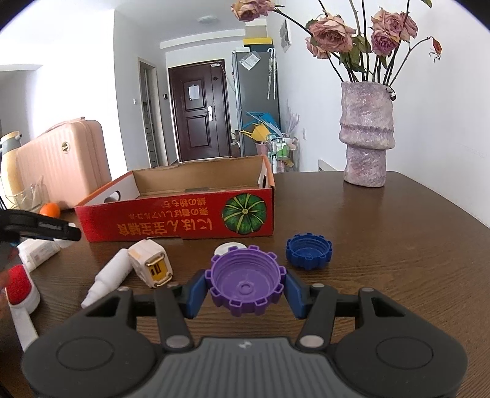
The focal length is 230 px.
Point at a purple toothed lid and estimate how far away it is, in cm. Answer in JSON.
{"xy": [245, 279], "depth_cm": 13.8}
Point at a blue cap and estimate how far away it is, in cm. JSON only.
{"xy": [308, 252], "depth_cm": 24.6}
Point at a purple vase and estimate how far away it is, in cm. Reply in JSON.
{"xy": [366, 120], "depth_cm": 39.7}
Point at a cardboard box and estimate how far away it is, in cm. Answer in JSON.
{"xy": [218, 198], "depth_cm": 28.7}
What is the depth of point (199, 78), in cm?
391.7
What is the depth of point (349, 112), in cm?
42.3
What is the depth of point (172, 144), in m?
4.35
